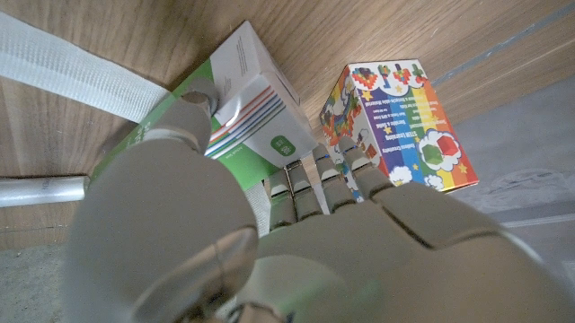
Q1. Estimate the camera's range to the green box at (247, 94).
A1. Depth: 10.6 centimetres.

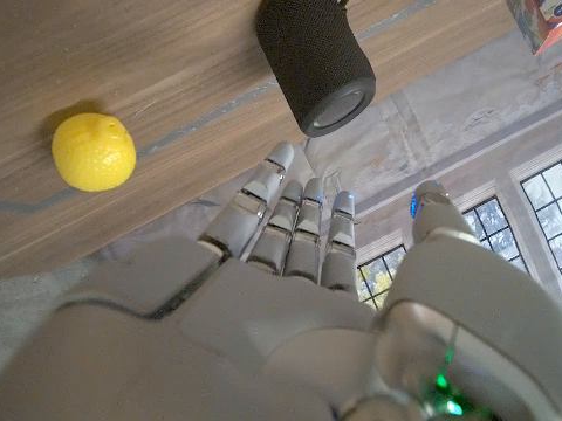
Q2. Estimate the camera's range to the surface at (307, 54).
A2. Depth: 21.4 centimetres.

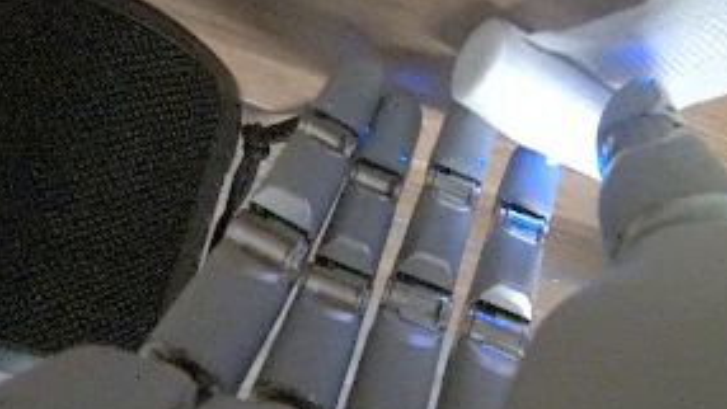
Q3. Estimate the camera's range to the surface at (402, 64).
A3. Depth: 16.1 centimetres.

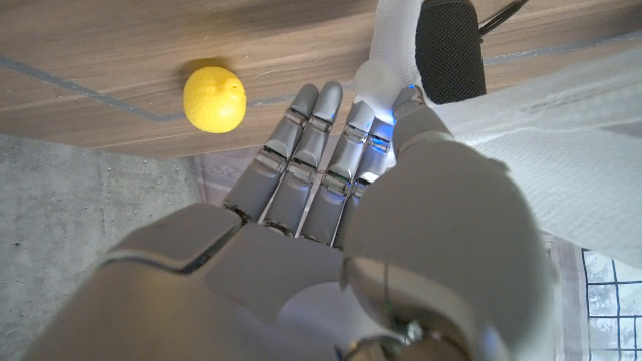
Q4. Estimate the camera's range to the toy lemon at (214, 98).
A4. Depth: 20.7 centimetres.

